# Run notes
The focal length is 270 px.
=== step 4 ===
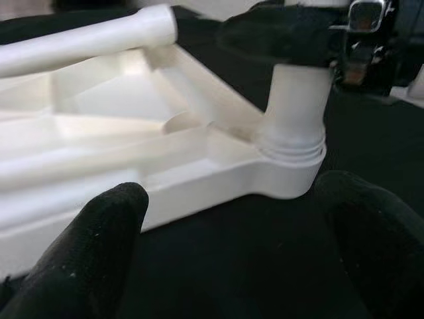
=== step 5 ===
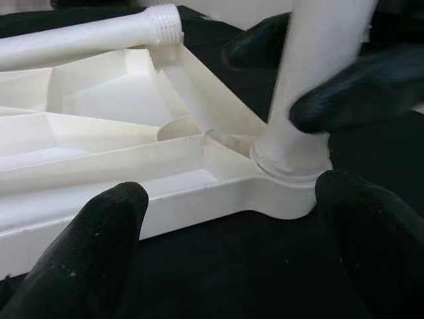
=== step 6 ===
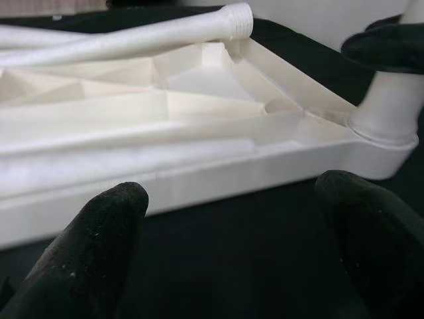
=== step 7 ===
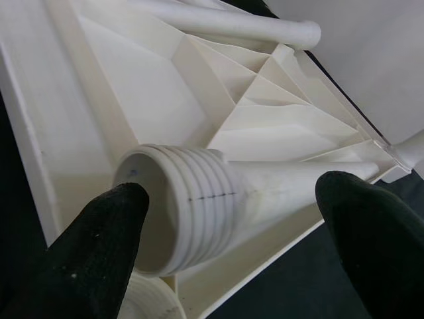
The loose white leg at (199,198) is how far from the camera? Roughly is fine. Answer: The depth is 9 centimetres.
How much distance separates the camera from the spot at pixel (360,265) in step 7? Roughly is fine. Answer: 7 centimetres.
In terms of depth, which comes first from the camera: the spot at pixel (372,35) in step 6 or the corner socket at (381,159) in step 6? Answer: I'd say the spot at pixel (372,35) in step 6.
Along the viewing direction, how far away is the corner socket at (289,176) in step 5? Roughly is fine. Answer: The camera is 17 centimetres from the corner socket at (289,176) in step 5.
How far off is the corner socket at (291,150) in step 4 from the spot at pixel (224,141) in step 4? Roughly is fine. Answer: Approximately 5 centimetres.
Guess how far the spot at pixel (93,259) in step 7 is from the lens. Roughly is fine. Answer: 6 centimetres or so.
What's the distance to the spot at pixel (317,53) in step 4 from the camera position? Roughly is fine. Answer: The depth is 14 centimetres.
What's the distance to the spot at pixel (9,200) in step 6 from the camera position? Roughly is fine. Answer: It's roughly 14 centimetres from the lens.
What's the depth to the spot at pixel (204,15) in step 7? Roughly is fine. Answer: The camera is 31 centimetres from the spot at pixel (204,15) in step 7.
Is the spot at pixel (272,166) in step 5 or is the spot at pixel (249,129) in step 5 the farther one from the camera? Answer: That would be the spot at pixel (249,129) in step 5.
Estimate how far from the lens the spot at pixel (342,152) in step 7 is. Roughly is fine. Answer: It's about 35 centimetres away.
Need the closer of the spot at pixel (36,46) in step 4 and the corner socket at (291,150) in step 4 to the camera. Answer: The corner socket at (291,150) in step 4 is nearer the lens.
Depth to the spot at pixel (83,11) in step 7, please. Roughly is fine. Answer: It's about 22 centimetres away.
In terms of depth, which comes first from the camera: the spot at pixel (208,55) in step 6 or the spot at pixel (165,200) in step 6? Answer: The spot at pixel (165,200) in step 6 sits closer.
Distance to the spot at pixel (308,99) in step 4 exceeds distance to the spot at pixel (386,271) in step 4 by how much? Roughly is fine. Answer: Close to 10 centimetres.
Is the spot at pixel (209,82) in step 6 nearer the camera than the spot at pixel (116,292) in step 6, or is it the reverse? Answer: the spot at pixel (116,292) in step 6
